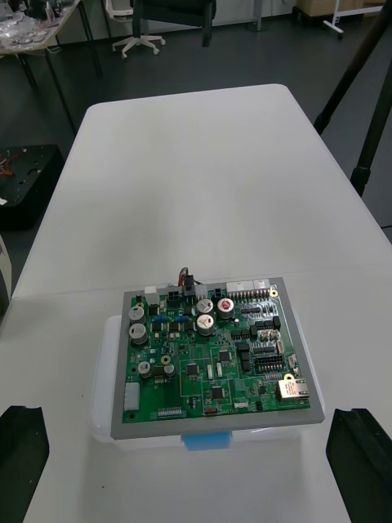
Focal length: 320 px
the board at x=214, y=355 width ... 170 mm
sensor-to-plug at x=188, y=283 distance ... 368 mm
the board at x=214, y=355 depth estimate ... 325 mm
